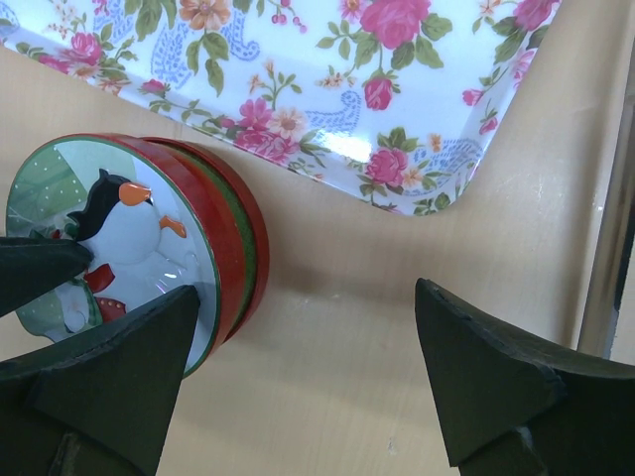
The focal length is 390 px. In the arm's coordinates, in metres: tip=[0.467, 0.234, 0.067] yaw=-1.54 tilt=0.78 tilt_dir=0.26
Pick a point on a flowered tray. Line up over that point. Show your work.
Flowered tray: at (380, 98)
Where the gripper would land: (325, 272)
Gap right in the image ≈ 0.026 m
Gap up in the image ≈ 0.075 m
Image right, in the arm's axes = (cos(yaw), sin(yaw)) = (cos(-1.54), sin(-1.54)) = (0.031, -1.000)
Image up, in the arm's axes = (-sin(yaw), cos(yaw)) = (1.000, 0.031)
Move = gap right * image right + gap up * image up = 0.026 * (0.031, -1.000) + 0.075 * (1.000, 0.031) = (0.076, -0.024) m
New position = tip + move = (0.467, 0.234) + (0.076, -0.024) = (0.543, 0.210) m
Distance to move = sqrt(0.076^2 + (-0.024)^2) = 0.080 m
Already lined up (within 0.02 m)? 0.080 >= 0.02, so no
